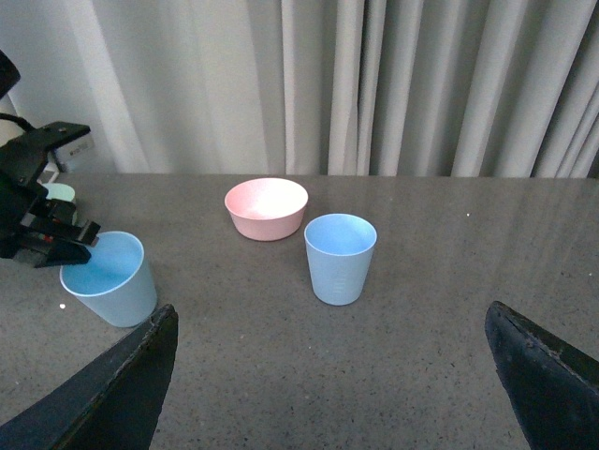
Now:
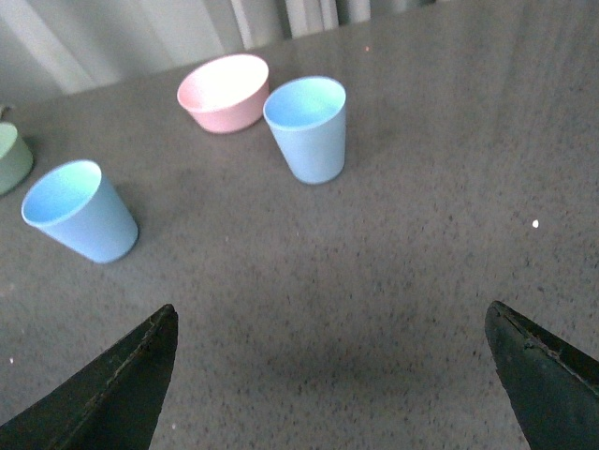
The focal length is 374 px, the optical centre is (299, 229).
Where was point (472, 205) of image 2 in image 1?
[473, 357]
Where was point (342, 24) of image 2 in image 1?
[371, 174]
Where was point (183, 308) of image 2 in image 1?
[187, 396]
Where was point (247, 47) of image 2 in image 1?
[288, 172]
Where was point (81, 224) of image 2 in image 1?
[119, 291]
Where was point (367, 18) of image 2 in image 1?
[393, 174]
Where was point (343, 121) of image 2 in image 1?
[370, 257]
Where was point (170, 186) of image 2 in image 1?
[198, 275]
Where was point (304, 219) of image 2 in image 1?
[318, 335]
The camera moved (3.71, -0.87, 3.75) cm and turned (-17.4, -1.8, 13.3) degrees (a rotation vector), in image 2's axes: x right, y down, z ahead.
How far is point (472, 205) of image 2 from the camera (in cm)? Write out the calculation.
Match in image 1: (473, 357)
Lens distortion: small
Without the rotation = (473, 357) rotated by (17.4, 1.8, -13.3) degrees = (492, 198)
Disparity in x = 492 - 472 = 20 px
Pixels from centre = 492 - 299 = 193 px
Depth = (focal length * move right - pixels from centre * move ahead) / disparity = (374 * 3.71 - 193 * 3.75) / 20 = (1387.54 - 723.75) / 20 = 663.79 / 20 = 33.2 cm
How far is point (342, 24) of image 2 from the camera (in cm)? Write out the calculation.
Match in image 1: (371, 174)
Lens distortion: small
Without the rotation = (371, 174) rotated by (17.4, 1.8, -13.3) degrees = (361, 30)
Disparity in x = 361 - 342 = 19 px
Pixels from centre = 361 - 299 = 62 px
Depth = (focal length * move right - pixels from centre * move ahead) / disparity = (374 * 3.71 - 62 * 3.75) / 19 = (1387.54 - 232.5) / 19 = 1155.04 / 19 = 60.8 cm
